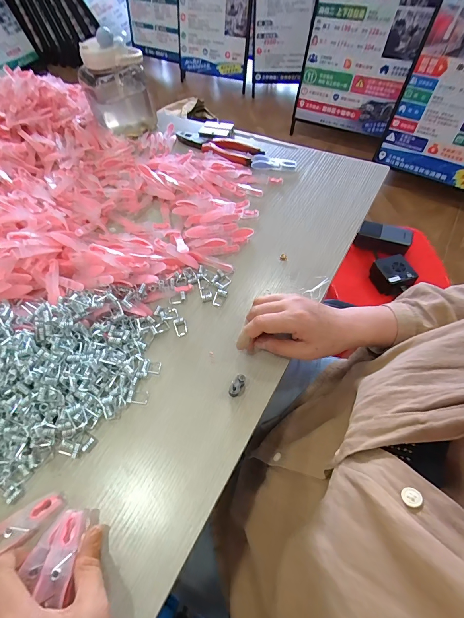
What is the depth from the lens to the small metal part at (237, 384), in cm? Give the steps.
Edges: (241, 374), (232, 397)
Actual size across the view ≈ 2.7 cm
Apparent size = sqrt((241 - 232)^2 + (397 - 374)^2) = 25 px
Focal length ≈ 300 px
Depth = focal length * actual size / apparent size = 300 * 2.7 / 25 = 32.4 cm
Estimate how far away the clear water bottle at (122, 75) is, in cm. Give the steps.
Edges: (100, 26), (125, 135)
Actual size across the view ≈ 21.5 cm
Apparent size = sqrt((125 - 100)^2 + (135 - 26)^2) = 112 px
Depth = focal length * actual size / apparent size = 300 * 21.5 / 112 = 57.6 cm
